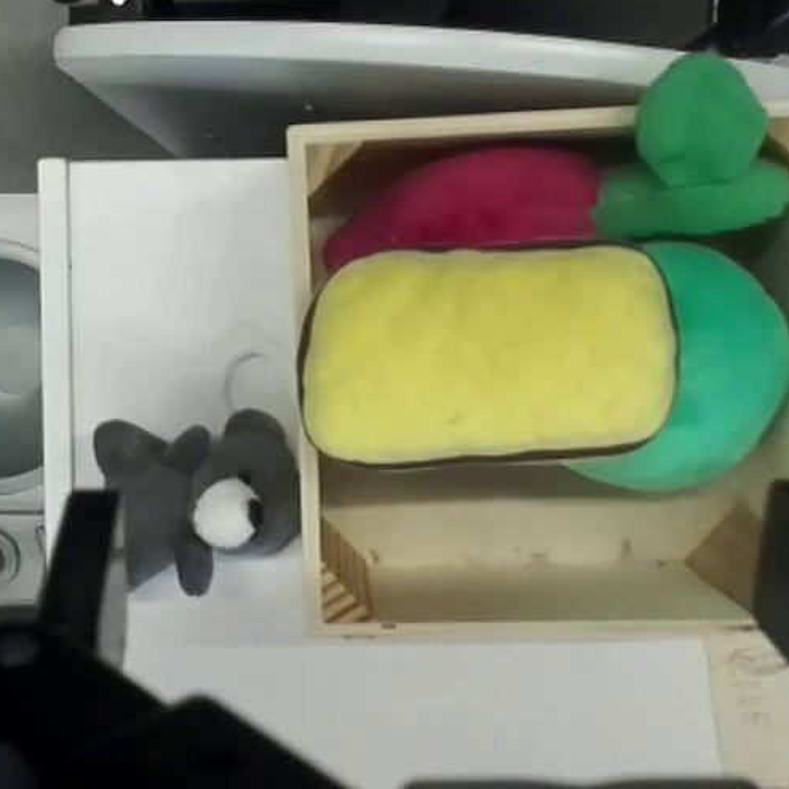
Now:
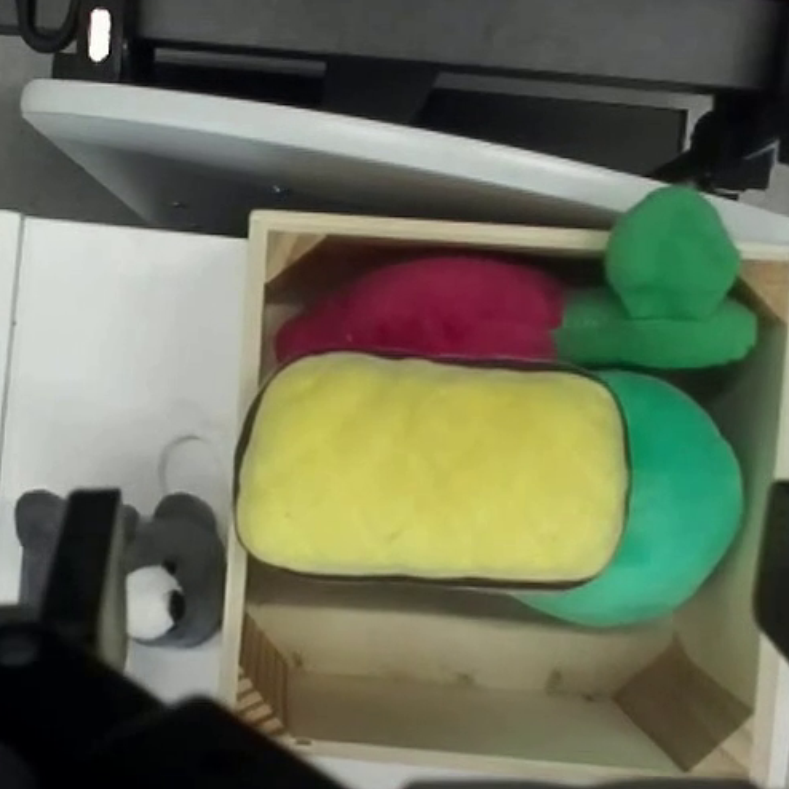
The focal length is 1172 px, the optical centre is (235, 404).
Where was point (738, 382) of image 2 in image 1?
[778, 239]
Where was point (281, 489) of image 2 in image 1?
[345, 387]
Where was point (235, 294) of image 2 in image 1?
[280, 212]
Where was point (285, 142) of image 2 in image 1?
[312, 57]
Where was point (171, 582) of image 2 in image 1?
[248, 491]
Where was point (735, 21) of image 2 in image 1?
out of view
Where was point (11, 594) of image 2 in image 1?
hidden
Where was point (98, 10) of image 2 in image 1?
out of view
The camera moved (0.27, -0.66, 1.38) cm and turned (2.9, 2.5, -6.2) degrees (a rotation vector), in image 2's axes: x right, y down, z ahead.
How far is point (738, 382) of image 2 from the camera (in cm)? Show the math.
Same point in image 1: (778, 239)
Lens distortion: small
Corrected for the turn = (778, 239) rotated by (-2.9, -2.5, 6.2) degrees = (726, 357)
Parallax in y = 357 - 382 = -25 px
Pixels from centre = 357 - 404 = -47 px
Depth = (focal length * move down - pixels from centre * move ahead) / parallax = (1172 * (-0.66) - (-47) * 1.38) / (-25) = (-773.52 - (-64.86)) / (-25) = -708.66 / (-25) = 28.3 cm
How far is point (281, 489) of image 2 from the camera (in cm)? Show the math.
Same point in image 1: (345, 387)
Lens distortion: small
Corrected for the turn = (345, 387) rotated by (-2.9, -2.5, 6.2) degrees = (292, 455)
Parallax in y = 455 - 489 = -34 px
Pixels from centre = 455 - 404 = 51 px
Depth = (focal length * move down - pixels from centre * move ahead) / parallax = (1172 * (-0.66) - 51 * 1.38) / (-34) = (-773.52 - 70.38) / (-34) = -843.9 / (-34) = 24.8 cm
